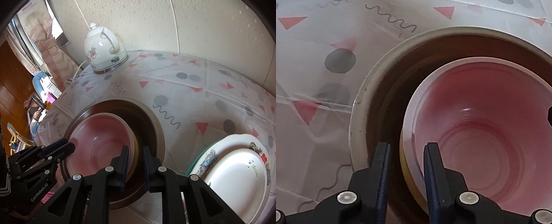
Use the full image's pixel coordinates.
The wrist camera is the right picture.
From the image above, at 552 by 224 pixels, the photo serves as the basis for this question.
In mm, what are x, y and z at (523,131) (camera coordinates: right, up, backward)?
(79, -16, -166)

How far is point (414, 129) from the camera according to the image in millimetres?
127

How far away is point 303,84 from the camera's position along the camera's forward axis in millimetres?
208

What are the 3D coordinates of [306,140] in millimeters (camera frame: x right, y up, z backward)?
(-83, -24, -181)

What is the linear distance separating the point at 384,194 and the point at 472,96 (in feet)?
0.347

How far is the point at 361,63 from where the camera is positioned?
228 mm

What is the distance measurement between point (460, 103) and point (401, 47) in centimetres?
5.7

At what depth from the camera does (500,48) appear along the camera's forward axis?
0.180 meters

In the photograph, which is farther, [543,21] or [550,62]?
[543,21]

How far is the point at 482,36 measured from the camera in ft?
0.587

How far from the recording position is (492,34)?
0.180m

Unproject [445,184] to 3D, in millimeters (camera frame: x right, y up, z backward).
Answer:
(12, -27, -90)

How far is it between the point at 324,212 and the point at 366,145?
0.063 meters

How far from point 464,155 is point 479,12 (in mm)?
198

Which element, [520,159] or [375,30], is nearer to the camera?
[520,159]

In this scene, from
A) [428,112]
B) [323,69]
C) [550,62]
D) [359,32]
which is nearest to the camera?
[428,112]

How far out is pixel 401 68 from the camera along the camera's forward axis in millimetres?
163

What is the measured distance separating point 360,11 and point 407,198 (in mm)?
226

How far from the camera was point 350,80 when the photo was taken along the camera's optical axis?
0.216m

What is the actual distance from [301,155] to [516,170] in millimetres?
159

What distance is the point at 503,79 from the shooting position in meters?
0.163

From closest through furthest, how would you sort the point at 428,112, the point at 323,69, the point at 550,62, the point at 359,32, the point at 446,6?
the point at 428,112 < the point at 550,62 < the point at 323,69 < the point at 359,32 < the point at 446,6

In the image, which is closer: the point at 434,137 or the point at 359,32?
the point at 434,137
